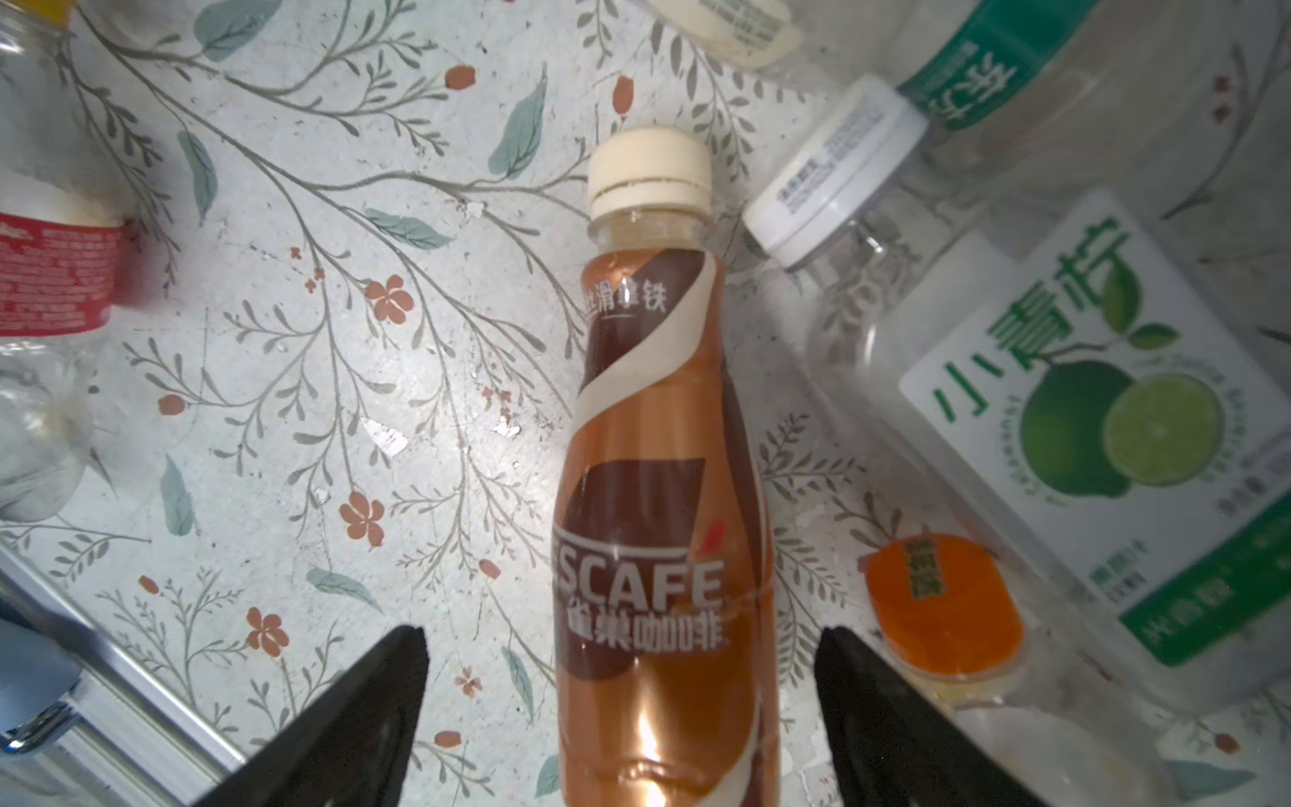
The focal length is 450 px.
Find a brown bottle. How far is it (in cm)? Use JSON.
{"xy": [661, 547], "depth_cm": 9.5}
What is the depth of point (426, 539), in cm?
16.2
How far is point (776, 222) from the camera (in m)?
0.103
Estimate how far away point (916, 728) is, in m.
0.065
